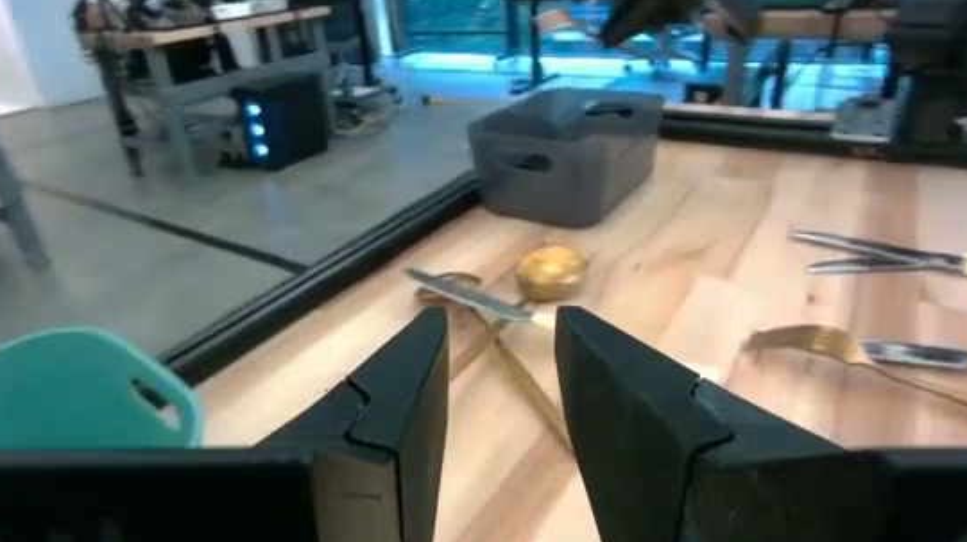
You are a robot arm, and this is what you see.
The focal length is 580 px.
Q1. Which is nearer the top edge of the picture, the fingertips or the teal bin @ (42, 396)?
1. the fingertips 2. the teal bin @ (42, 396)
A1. 1

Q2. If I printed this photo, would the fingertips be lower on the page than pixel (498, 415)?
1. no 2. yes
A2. 1

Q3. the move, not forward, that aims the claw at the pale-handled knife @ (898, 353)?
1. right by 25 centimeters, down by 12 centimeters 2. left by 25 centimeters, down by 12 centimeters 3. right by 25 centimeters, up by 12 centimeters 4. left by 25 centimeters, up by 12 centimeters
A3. 1

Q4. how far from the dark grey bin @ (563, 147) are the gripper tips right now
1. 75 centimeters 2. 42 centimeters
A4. 2

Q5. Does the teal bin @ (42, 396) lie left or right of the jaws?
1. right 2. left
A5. 2

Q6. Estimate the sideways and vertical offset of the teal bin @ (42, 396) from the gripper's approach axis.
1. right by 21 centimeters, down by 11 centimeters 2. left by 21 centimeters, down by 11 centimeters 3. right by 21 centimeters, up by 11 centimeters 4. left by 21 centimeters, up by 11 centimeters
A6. 2

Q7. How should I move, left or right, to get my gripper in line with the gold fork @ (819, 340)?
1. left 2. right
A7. 2

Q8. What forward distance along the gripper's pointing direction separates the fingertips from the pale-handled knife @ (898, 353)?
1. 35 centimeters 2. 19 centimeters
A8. 2

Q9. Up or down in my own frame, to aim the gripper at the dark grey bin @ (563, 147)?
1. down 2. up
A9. 1

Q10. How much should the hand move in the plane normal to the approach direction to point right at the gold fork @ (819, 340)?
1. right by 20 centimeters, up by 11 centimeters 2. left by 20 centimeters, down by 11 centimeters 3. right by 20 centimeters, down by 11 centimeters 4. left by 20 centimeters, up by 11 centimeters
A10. 3

